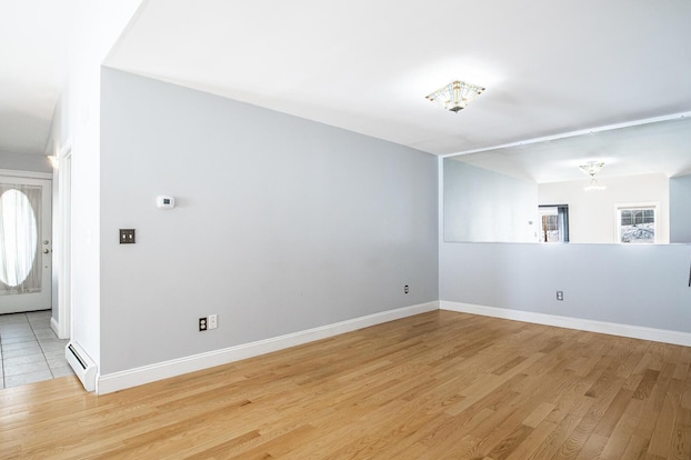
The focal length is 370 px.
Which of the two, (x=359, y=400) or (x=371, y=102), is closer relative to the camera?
(x=359, y=400)

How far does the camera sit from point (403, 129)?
14.4ft

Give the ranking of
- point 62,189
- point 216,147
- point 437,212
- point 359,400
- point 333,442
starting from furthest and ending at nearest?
point 437,212, point 62,189, point 216,147, point 359,400, point 333,442

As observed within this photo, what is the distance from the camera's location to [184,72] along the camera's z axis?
9.31 ft

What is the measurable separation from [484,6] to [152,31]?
194 cm

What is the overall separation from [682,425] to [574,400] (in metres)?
0.56

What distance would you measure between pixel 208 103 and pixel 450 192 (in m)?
3.77

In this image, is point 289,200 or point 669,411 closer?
point 669,411

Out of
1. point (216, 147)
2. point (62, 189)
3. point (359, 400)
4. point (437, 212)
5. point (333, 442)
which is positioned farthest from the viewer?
point (437, 212)

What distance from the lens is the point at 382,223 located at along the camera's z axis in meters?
4.84

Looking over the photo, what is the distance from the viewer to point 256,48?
2463mm

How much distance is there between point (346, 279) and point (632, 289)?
10.6 ft

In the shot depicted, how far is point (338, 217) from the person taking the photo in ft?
14.1

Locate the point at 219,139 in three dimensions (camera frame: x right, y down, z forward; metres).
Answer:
(-1.12, -0.81, 3.29)

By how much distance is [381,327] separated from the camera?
15.0 feet

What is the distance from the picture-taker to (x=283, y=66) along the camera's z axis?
2735mm

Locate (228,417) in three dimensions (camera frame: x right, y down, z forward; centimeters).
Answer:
(-74, 118, 233)

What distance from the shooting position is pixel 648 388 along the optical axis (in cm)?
276

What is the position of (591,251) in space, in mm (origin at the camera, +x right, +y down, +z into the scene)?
(2949, 260, 4395)

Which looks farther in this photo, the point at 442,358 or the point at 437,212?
the point at 437,212

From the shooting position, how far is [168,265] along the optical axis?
2.99 metres

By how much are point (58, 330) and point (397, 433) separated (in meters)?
4.07

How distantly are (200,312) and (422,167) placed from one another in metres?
3.72
